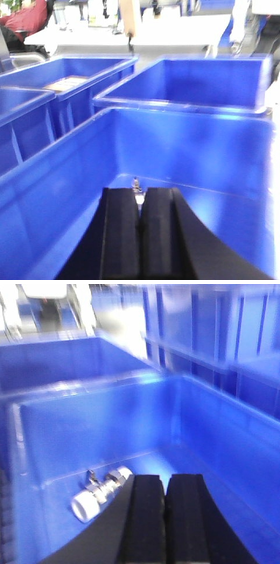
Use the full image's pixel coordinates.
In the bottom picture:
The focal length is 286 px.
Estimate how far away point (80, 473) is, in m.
0.524
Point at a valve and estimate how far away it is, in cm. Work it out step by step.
Position in the image: (100, 493)
Edge pixels: (75, 515), (113, 470)
Apparent size = sqrt((113 - 75)**2 + (515 - 470)**2) = 59 px
Physical size ~ 9.1 cm
Depth = focal length * physical size / apparent size = 286 * 9.1 / 59 = 44.1 cm
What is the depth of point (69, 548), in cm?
7.0
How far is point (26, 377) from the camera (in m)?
0.877
